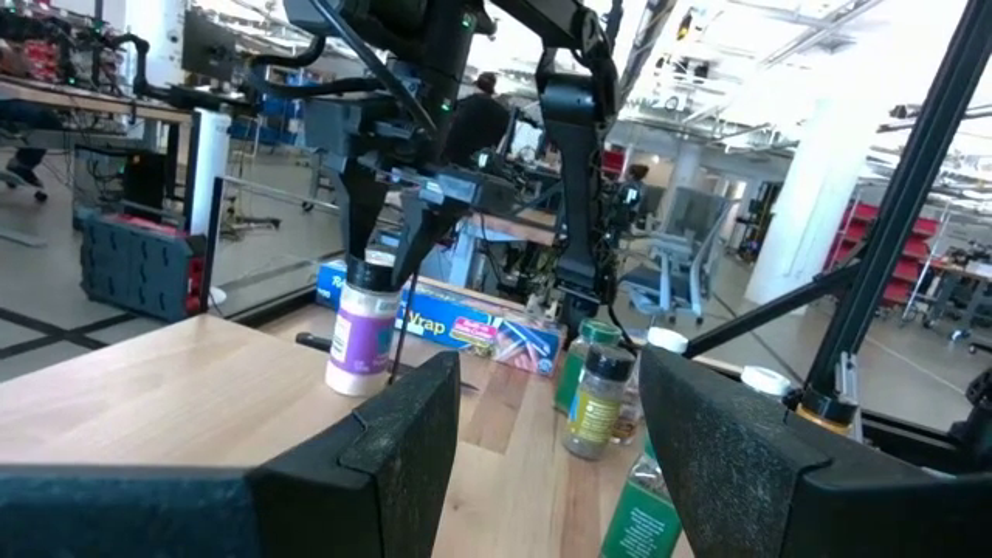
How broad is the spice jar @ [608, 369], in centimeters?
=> About 4.1 cm.
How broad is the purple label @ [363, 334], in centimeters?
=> About 4.7 cm.
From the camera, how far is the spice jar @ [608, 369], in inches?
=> About 18.0 in.
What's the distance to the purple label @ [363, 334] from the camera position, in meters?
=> About 0.398 m.
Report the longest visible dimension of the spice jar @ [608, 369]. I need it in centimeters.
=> About 11.2 cm.
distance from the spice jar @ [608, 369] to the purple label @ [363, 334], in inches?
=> About 8.6 in.
